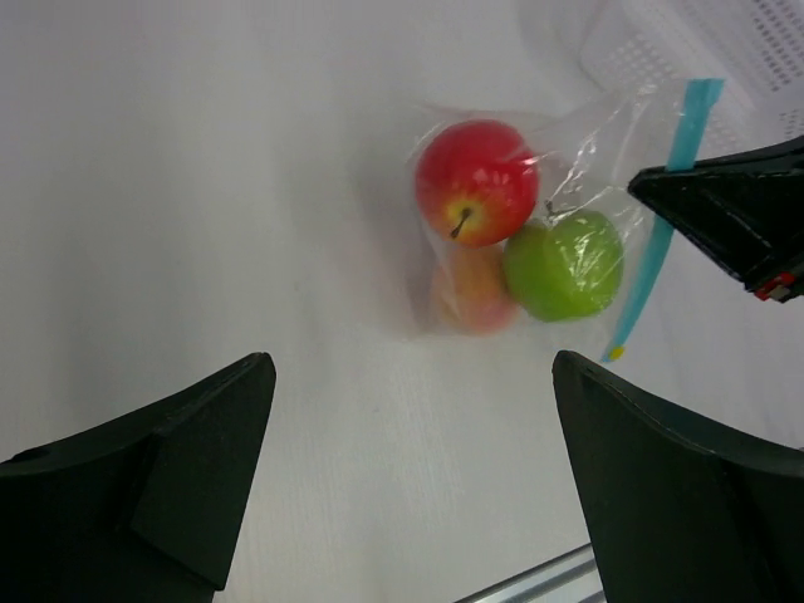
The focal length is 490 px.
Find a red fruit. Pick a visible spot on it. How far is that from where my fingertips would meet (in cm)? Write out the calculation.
Where the fingertips would meet: at (411, 365), depth ≈ 14.9 cm
Red fruit: at (475, 170), depth ≈ 29.3 cm
Ahead = object depth - fingertip depth = 29.3 - 14.9 = 14.4 cm
Right of the fingertips ≈ 3.9 cm
Down from the fingertips ≈ -9.8 cm
Distance = √(ahead² + right² + down²) = √(14.4² + 3.9² + (-9.8)²) = 17.8 cm
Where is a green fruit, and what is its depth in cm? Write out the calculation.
Pixel: (562, 269)
Edges: (506, 281), (622, 254)
Size in the image = √((622 - 506)² + (281 - 254)²) = 119 px
Real size ≈ 7.9 cm
Depth = focal length · real size / size in the image = 490 · 7.9 / 119 = 32.5 cm
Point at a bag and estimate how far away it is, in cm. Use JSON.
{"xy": [543, 241], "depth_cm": 32.3}
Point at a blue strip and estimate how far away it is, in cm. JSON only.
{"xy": [701, 94], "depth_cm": 25.4}
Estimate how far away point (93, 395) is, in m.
0.318
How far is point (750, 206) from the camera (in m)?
0.257
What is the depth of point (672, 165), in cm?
27.5
